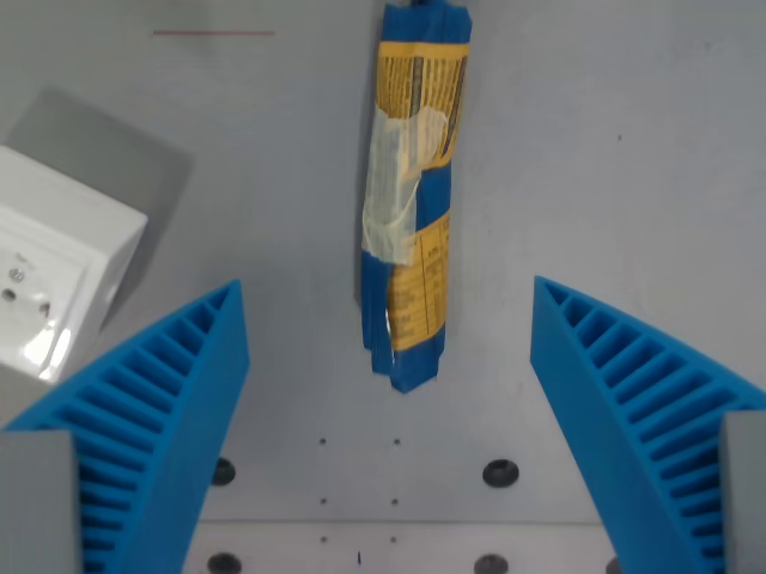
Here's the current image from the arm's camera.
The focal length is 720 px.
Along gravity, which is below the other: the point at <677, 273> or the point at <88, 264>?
It's the point at <677, 273>.
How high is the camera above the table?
It's 0.293 m up.
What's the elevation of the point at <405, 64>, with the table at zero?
Its height is 0.032 m.
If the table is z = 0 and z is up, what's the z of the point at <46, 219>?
It's 0.040 m up.
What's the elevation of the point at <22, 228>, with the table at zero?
Its height is 0.047 m.
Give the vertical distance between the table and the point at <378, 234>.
It's 0.029 m up.
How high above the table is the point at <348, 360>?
It's 0.000 m up.
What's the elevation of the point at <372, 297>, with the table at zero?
It's 0.027 m up.
